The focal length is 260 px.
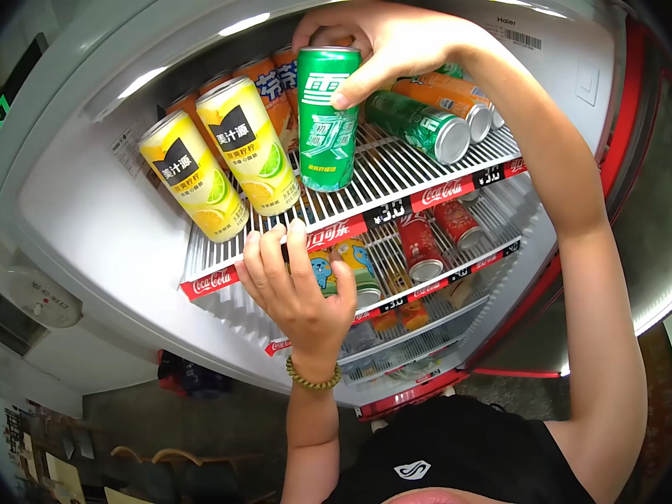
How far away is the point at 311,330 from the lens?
0.25 meters

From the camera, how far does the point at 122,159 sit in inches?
7.50

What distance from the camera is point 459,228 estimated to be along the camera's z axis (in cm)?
39.4

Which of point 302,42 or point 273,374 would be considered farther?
point 273,374

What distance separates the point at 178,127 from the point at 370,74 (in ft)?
0.53

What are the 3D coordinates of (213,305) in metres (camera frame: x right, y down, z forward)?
(-0.149, 0.065, 0.285)

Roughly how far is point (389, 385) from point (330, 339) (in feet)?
3.37

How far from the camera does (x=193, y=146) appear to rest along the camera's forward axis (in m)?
0.19

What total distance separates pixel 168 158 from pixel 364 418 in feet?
4.29

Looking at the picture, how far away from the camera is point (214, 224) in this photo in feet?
0.80

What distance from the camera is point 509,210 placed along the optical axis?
419 millimetres

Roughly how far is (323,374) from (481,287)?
0.54 metres

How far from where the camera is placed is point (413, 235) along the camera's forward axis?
0.40 m

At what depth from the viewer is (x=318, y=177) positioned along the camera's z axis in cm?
25.3

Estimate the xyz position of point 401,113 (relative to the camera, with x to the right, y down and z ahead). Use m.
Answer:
(0.076, -0.157, 0.256)

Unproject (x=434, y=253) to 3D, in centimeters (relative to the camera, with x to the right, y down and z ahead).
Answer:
(15.3, 0.1, 38.0)

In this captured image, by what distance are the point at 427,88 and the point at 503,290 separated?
516 millimetres

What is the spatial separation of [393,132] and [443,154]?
0.07m

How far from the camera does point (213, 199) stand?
0.22 meters
